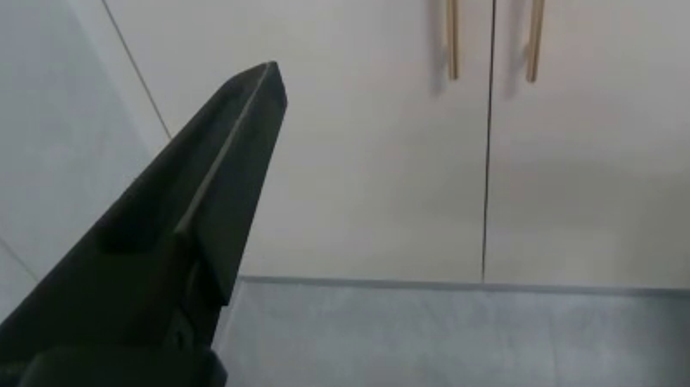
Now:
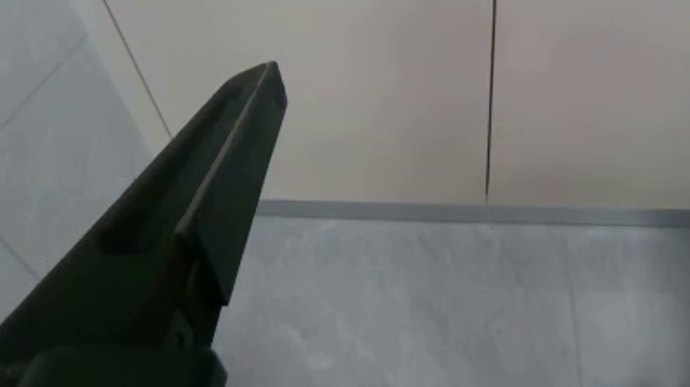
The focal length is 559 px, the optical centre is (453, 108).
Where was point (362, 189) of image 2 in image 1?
[378, 270]
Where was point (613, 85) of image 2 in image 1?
[586, 200]
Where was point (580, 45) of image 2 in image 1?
[558, 174]
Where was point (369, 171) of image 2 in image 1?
[384, 258]
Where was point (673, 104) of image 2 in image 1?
[637, 213]
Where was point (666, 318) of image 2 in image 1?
[635, 378]
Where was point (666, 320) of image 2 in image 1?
[635, 380]
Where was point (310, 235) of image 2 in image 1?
[332, 301]
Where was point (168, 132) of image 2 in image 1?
hidden
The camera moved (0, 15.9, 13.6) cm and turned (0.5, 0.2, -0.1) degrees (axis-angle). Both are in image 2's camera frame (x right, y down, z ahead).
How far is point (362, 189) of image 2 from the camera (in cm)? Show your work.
In image 1: (378, 270)
Lens distortion: small
With the camera's turn undone = (378, 270) rotated by (-0.5, -0.2, 0.1) degrees = (376, 275)
Parallax in y = 275 - 189 = 86 px
Pixels from centre = 275 - 108 = 167 px
Depth = (focal length * move down - pixels from centre * move ahead) / parallax = (559 * 15.9 - 167 * 13.6) / 86 = (8888.1 - 2271.2) / 86 = 6616.9 / 86 = 76.9 cm
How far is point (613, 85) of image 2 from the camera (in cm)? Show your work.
In image 1: (586, 200)
Lens distortion: small
With the camera's turn undone = (586, 200) rotated by (-0.5, -0.2, 0.1) degrees = (584, 205)
Parallax in y = 205 - 85 = 120 px
Pixels from centre = 205 - 108 = 97 px
Depth = (focal length * move down - pixels from centre * move ahead) / parallax = (559 * 15.9 - 97 * 13.6) / 120 = (8888.1 - 1319.2) / 120 = 7568.9 / 120 = 63.1 cm
